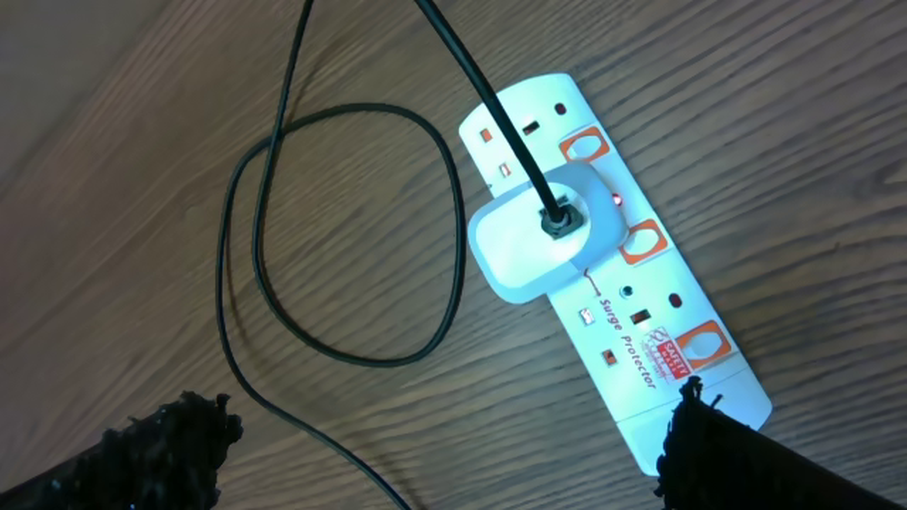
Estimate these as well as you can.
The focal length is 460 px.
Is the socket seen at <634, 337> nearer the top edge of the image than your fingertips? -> Yes.
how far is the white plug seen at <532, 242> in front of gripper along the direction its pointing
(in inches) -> 4.6 inches in the pointing direction.
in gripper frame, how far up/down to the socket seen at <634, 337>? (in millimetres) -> Move 57 millimetres down.
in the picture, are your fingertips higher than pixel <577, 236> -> No.
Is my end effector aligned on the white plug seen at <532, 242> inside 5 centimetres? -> Yes
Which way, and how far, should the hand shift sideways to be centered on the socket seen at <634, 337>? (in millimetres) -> Probably 87 millimetres right.
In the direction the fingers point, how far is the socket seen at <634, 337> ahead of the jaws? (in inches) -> It's 4.4 inches.
